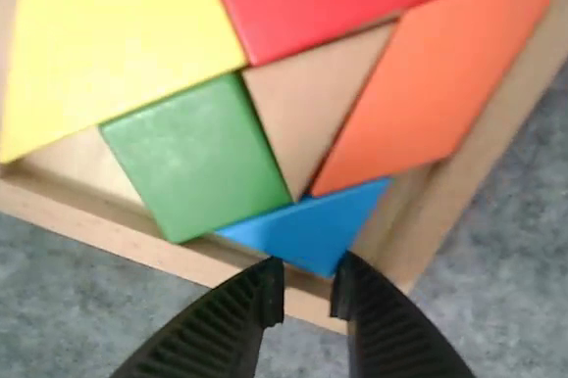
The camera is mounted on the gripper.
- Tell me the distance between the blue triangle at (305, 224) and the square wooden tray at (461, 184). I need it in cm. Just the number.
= 4.2
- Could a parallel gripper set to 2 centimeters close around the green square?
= Nope
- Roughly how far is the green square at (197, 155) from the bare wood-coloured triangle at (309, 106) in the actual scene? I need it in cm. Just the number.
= 3.1
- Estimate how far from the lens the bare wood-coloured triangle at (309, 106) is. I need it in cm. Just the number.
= 10.5
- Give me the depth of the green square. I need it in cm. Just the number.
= 11.1
